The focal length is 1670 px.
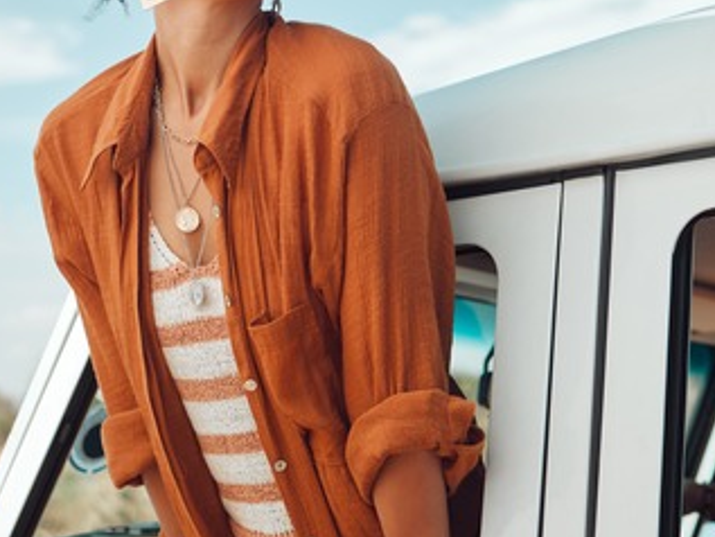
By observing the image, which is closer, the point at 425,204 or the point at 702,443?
the point at 425,204

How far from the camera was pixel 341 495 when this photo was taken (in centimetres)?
214

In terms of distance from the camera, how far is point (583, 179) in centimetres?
202

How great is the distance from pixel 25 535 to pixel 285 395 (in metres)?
0.69

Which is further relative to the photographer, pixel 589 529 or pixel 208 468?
pixel 208 468

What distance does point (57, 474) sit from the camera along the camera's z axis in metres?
2.62

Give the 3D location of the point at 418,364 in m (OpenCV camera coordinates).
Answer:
(0.08, 0.12, 2.08)

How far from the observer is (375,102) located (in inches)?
84.1

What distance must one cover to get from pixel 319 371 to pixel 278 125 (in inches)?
12.8

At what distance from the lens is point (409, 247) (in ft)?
6.85

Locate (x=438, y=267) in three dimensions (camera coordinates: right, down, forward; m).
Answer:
(0.10, 0.00, 2.13)

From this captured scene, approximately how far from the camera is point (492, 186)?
84.1 inches

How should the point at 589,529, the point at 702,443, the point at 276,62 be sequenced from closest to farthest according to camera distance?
the point at 589,529 → the point at 276,62 → the point at 702,443

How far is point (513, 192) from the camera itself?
2108 mm

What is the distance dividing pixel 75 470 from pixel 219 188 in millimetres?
730

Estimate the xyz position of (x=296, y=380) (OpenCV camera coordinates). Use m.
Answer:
(-0.08, 0.14, 2.11)

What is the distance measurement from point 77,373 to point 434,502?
0.73 metres

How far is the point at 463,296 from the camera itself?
7.45ft

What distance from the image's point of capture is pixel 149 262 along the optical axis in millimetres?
2287

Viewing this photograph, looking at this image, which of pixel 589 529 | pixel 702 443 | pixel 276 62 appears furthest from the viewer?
pixel 702 443

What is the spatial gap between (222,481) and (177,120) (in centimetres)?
50

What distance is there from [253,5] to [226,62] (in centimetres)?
9
